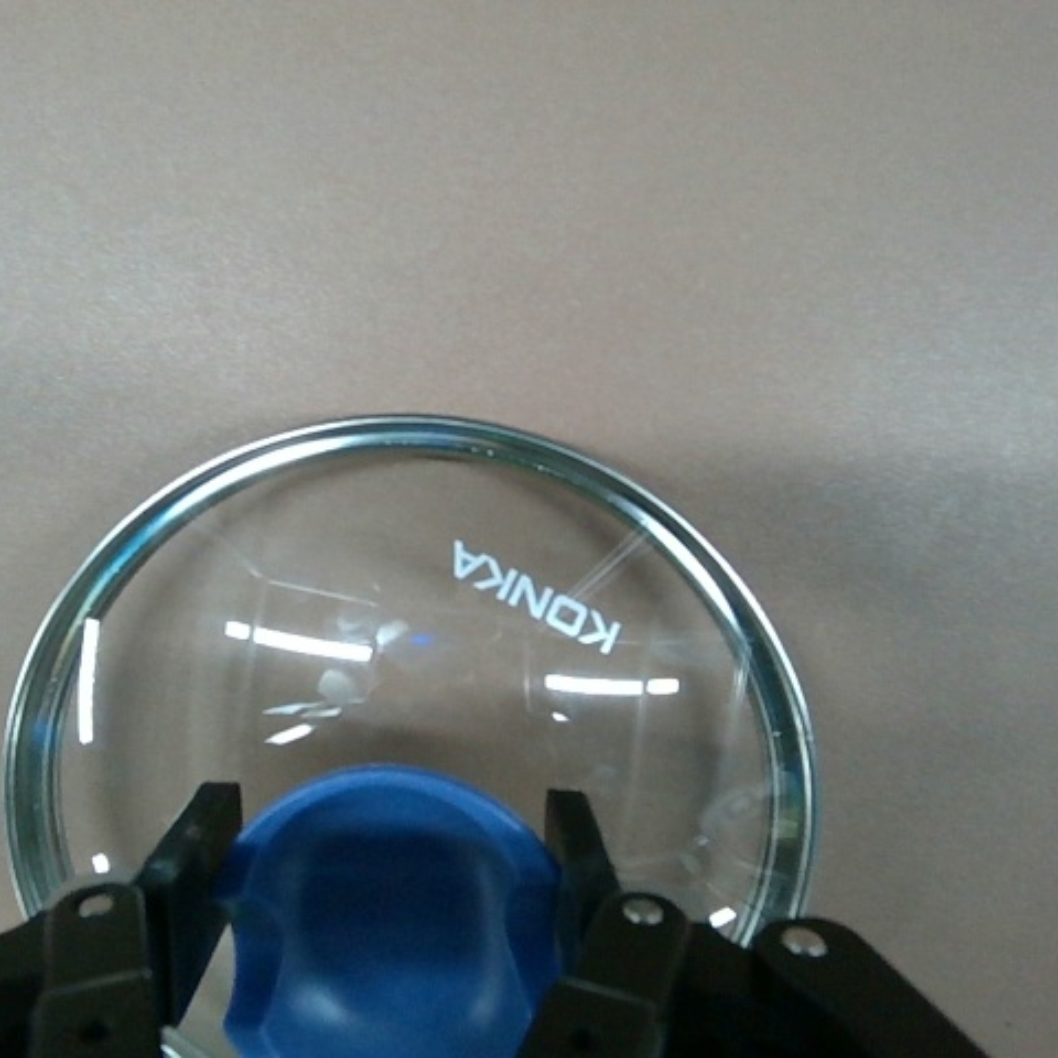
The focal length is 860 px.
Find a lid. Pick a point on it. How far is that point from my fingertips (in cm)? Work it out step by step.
Where the fingertips would meet: pixel (391, 861), depth ≈ 16.4 cm
Lid: pixel (450, 596), depth ≈ 19.3 cm
Forward = object depth - fingertip depth = 19.3 - 16.4 = 2.9 cm
Right of the fingertips ≈ 1.1 cm
Down from the fingertips ≈ -4.9 cm
Straight-line distance = √(forward² + right² + down²) = √(2.9² + 1.1² + (-4.9)²) = 5.8 cm
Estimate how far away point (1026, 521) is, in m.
0.19
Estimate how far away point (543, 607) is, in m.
0.19
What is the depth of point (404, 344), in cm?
19.3
